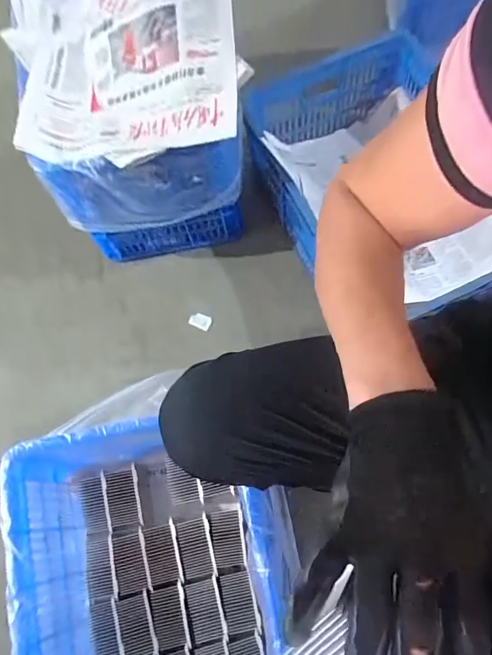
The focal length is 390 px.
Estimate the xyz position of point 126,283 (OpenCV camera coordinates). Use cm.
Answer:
(-25.3, -6.8, 97.7)

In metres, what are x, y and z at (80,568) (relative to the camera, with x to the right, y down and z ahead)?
(-0.287, 0.423, 0.629)

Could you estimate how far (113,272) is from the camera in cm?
102.2

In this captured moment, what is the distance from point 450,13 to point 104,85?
723 millimetres

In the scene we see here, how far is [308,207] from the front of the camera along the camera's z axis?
88.2 cm

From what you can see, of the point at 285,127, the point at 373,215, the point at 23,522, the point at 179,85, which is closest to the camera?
the point at 373,215

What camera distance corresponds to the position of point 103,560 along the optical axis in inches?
24.18

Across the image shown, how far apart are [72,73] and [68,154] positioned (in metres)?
0.187

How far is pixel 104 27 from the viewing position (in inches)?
36.84

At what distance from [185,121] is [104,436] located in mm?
555

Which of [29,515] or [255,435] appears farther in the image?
[29,515]

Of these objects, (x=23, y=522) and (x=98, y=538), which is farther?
(x=98, y=538)

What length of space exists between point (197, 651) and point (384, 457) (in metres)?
0.474

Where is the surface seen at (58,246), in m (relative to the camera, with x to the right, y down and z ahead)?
(-0.628, -0.227, 1.603)

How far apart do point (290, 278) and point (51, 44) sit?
23.72 inches

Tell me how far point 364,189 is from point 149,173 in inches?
22.00

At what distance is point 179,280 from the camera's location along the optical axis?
3.247 ft

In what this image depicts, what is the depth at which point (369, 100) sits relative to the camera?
1096 millimetres

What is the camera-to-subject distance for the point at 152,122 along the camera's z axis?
820mm

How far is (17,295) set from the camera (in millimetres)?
938

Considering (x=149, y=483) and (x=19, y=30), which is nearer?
(x=149, y=483)

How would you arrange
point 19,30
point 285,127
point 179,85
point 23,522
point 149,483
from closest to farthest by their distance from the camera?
point 23,522, point 149,483, point 179,85, point 19,30, point 285,127

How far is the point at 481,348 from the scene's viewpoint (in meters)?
0.367
